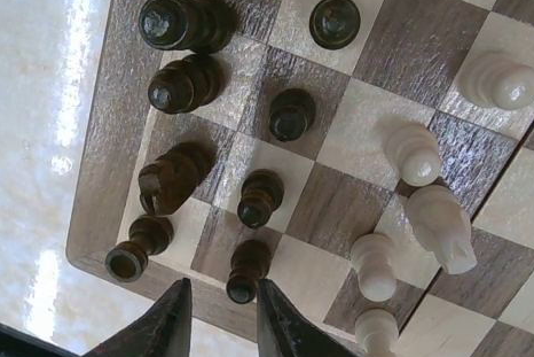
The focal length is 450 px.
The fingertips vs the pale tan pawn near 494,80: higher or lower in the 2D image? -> The fingertips are lower in the 2D image.
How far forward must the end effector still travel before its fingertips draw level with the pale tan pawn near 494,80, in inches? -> I'd say 1.0 inches.
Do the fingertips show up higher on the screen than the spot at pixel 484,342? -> Yes.
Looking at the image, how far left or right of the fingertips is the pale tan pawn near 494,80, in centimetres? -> Just about 7.3 centimetres to the right.
